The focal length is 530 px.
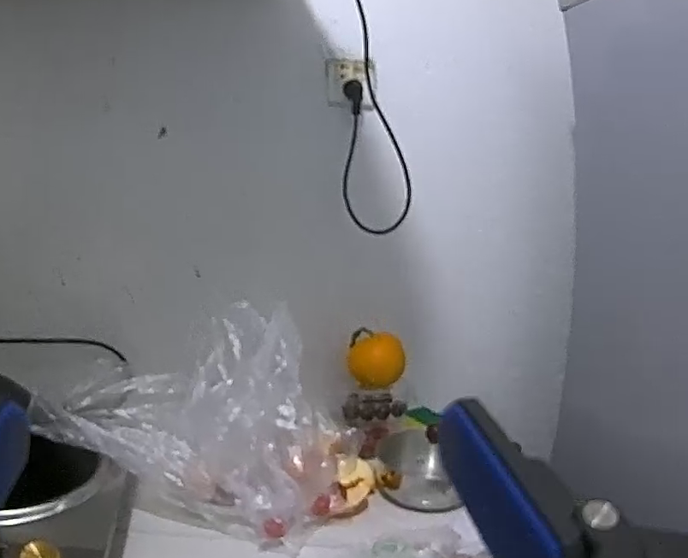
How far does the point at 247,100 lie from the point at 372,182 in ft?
0.865

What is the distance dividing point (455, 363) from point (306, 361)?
313 millimetres

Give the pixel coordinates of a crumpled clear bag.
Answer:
[241, 434]

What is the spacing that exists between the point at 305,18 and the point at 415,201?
15.35 inches

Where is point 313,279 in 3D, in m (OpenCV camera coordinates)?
(-0.052, 0.000, 0.909)

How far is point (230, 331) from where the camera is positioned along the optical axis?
665 mm

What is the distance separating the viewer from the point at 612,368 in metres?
0.783

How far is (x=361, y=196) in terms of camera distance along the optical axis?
0.927 meters

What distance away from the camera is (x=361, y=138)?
918 mm

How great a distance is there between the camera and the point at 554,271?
110.3 centimetres

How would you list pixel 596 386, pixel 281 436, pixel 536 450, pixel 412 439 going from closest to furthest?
pixel 281 436 < pixel 412 439 < pixel 596 386 < pixel 536 450

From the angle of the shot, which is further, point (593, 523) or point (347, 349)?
point (347, 349)

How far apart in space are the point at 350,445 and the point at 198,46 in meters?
0.699

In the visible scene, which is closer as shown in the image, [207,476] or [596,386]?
[207,476]

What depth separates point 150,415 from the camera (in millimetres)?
650

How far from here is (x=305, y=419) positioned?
0.663 meters

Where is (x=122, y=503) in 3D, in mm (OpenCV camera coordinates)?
(-289, 316, 627)

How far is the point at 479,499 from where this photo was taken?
10.2cm

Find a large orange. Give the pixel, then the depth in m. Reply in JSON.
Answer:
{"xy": [376, 359], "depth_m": 0.828}
